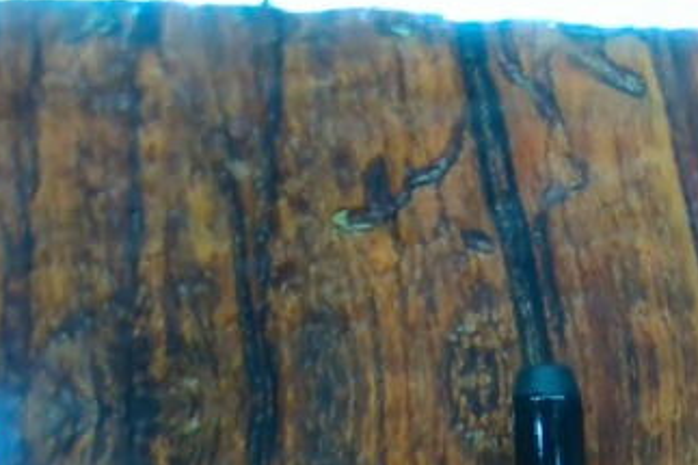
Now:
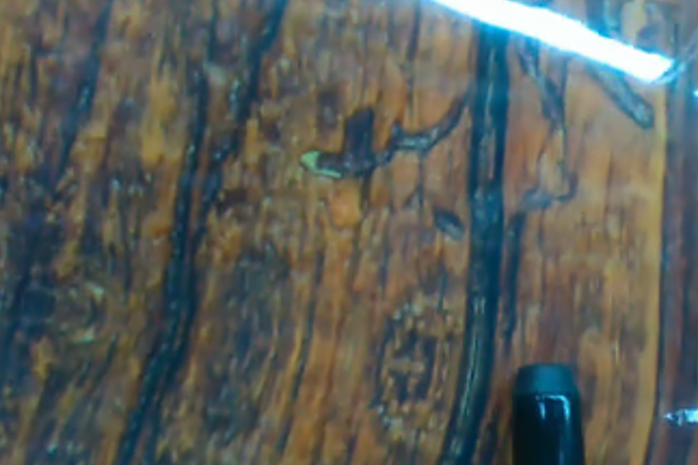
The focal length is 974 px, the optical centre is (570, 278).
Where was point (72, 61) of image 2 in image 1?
[118, 194]
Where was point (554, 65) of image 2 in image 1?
[537, 66]
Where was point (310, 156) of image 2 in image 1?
[339, 216]
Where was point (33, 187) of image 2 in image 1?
[116, 309]
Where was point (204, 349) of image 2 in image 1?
[294, 410]
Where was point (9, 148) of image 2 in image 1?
[88, 282]
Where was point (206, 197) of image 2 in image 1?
[261, 278]
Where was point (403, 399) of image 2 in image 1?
[478, 412]
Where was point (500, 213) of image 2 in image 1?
[523, 218]
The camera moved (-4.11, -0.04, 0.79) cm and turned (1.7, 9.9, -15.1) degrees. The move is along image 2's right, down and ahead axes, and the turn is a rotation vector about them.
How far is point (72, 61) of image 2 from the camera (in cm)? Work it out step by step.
Match in image 1: (118, 194)
Lens distortion: small
With the camera's turn undone = (118, 194) rotated by (-1.7, -9.9, 15.1) degrees = (-63, 66)
Parallax in x = -63 − 72 = -135 px
Pixels from centre = -63 − 570 = -633 px
Depth = (focal length × move right − pixels from centre × move ahead) / parallax = (974 × (-4.11) − (-633) × 0.79) / (-135) = (-4003.14 − (-500.07)) / (-135) = -3503.07 / (-135) = 25.9 cm
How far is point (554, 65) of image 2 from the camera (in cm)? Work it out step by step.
Match in image 1: (537, 66)
Lens distortion: small
With the camera's turn undone = (537, 66) rotated by (-1.7, -9.9, 15.1) degrees = (422, 69)
Parallax in x = 422 − 554 = -132 px
Pixels from centre = 422 − 570 = -148 px
Depth = (focal length × move right − pixels from centre × move ahead) / parallax = (974 × (-4.11) − (-148) × 0.79) / (-132) = (-4003.14 − (-116.92)) / (-132) = -3886.22 / (-132) = 29.4 cm
